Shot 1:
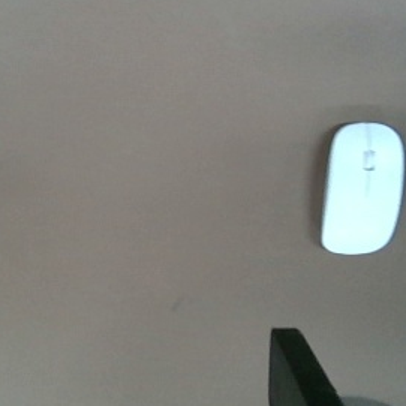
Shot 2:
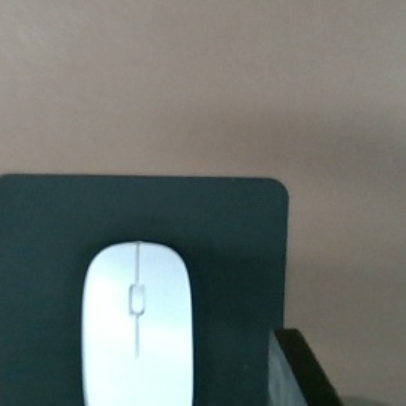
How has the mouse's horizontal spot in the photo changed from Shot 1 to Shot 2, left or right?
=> left
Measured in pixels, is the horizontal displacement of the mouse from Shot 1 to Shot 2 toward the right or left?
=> left
